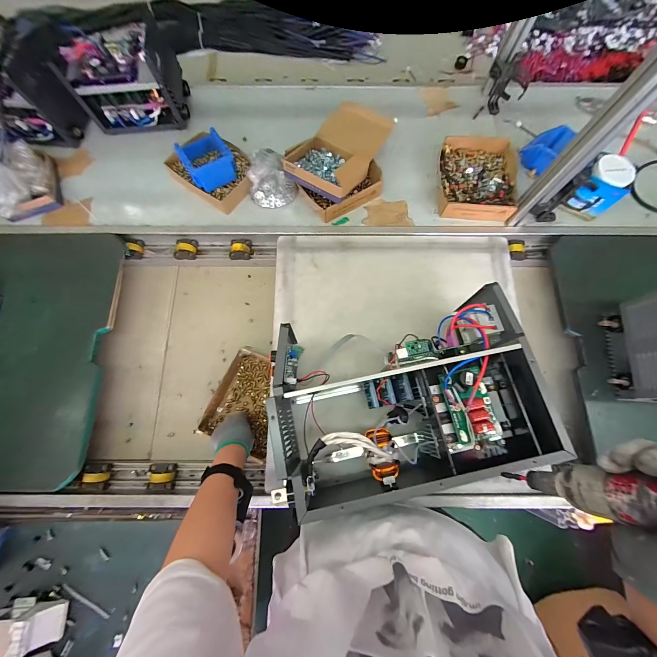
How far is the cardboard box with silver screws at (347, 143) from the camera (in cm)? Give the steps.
Opposite edges: (359, 105), (310, 189)
Actual span ≈ 24.7 cm
Span in the image = √((359 - 310)² + (189 - 105)²) = 97 px
Focal length ≈ 290 px
Distance from the camera = focal length · actual span / span in the image = 290 · 24.7 / 97 = 73.8 cm
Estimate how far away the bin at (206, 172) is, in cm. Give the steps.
Opposite edges: (197, 138), (220, 188)
Actual span ≈ 13.9 cm
Span in the image = √((220 - 197)² + (188 - 138)²) = 55 px
Distance from the camera = focal length · actual span / span in the image = 290 · 13.9 / 55 = 73.3 cm
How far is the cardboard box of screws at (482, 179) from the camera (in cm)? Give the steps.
Opposite edges: (477, 136), (477, 221)
Actual span ≈ 22.7 cm
Span in the image = 221 - 136 = 85 px
Distance from the camera = focal length · actual span / span in the image = 290 · 22.7 / 85 = 77.4 cm
